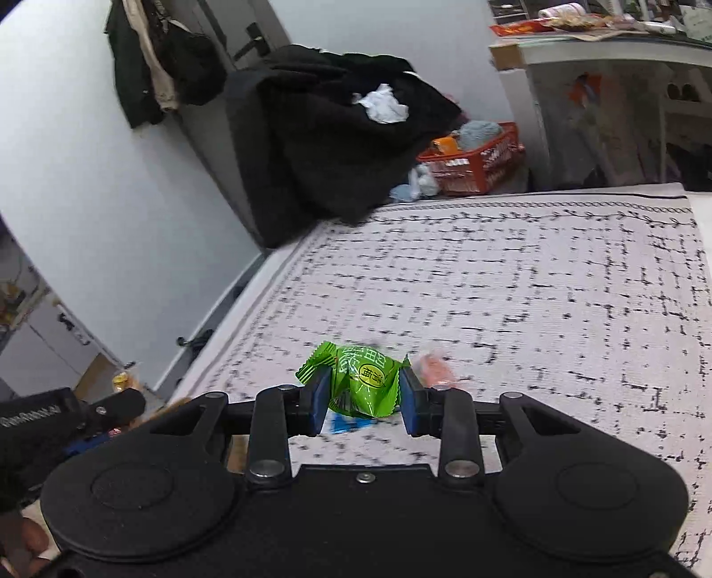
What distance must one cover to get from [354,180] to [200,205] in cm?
118.1

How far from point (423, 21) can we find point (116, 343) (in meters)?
1.585

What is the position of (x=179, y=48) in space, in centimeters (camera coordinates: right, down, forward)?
(-70.0, -91.9, 83.7)

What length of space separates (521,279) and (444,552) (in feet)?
1.136

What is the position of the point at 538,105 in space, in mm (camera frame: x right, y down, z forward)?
(267, -292, 403)

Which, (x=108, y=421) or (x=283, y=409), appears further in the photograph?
(x=108, y=421)

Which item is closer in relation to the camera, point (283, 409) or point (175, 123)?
point (283, 409)

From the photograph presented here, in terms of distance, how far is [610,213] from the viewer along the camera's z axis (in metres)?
0.332

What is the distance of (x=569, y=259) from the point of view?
12.63 inches

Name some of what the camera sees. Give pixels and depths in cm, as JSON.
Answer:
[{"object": "cover", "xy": [512, 290], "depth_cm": 33.7}, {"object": "orange packet", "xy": [434, 368], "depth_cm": 29.5}, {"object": "green wrapped candy", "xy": [362, 378], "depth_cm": 13.6}]

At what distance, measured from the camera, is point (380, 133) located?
0.596 metres

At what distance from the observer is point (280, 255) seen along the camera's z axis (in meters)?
0.640

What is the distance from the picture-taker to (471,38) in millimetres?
627

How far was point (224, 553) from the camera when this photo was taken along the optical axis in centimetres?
3.4

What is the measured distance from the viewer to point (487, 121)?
55.8 cm

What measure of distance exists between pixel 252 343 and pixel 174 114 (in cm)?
140.3

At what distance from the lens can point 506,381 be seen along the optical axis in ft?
0.872

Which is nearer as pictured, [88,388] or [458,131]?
[458,131]
